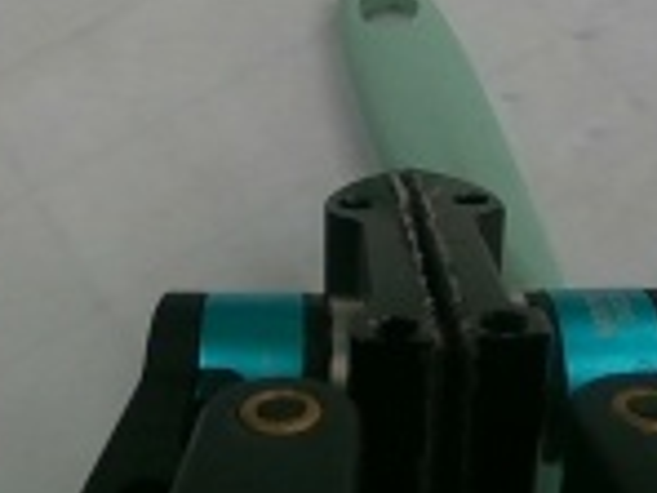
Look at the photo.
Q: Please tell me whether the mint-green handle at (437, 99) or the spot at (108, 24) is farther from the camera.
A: spot at (108, 24)
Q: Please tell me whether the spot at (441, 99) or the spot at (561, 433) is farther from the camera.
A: spot at (441, 99)
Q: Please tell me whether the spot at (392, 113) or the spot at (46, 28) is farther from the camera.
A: spot at (46, 28)
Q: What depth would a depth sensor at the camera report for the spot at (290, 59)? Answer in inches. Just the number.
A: 5.2
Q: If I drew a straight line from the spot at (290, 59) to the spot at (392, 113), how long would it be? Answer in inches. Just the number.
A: 0.9
